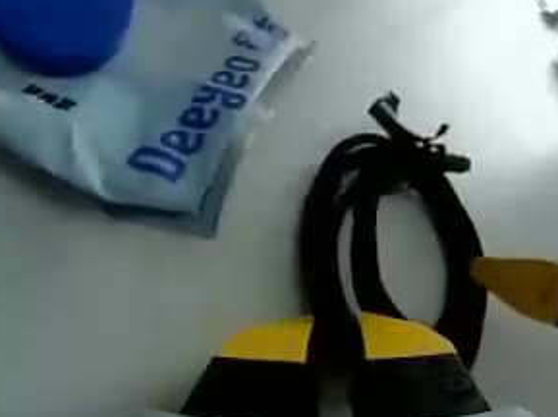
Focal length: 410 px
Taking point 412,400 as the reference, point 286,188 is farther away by 2.9in.
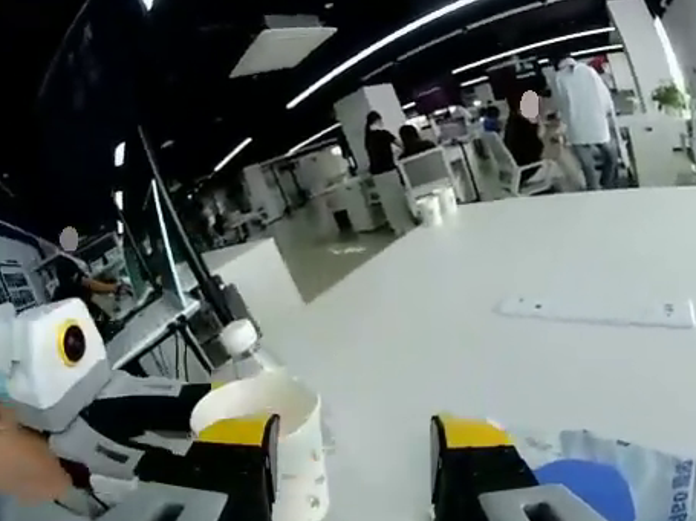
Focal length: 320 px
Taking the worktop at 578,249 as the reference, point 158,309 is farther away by 6.4in.
